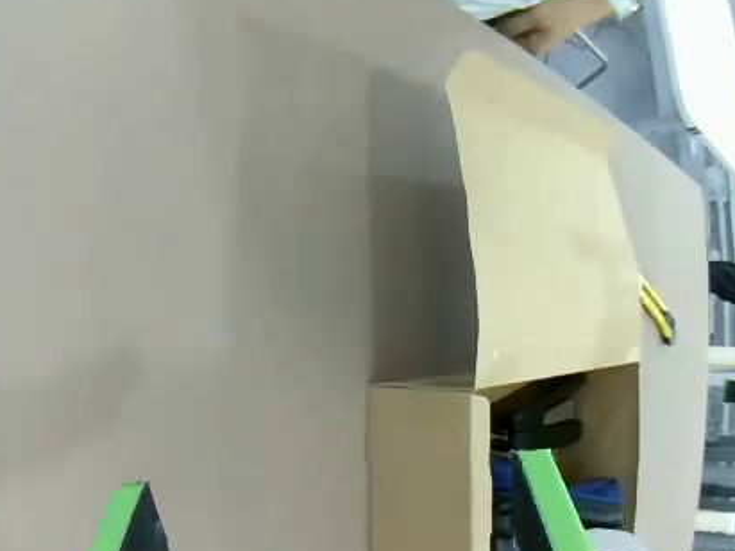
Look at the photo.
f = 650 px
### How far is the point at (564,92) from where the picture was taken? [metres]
The camera is 0.626 m from the point at (564,92).

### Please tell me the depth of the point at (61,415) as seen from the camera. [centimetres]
27.1 cm, roughly.

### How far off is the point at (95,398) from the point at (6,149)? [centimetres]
The distance is about 12.4 cm.

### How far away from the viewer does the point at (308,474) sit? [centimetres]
36.8 cm.

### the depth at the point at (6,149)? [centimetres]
About 26.1 cm from the camera.

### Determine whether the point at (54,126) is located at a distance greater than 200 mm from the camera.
yes

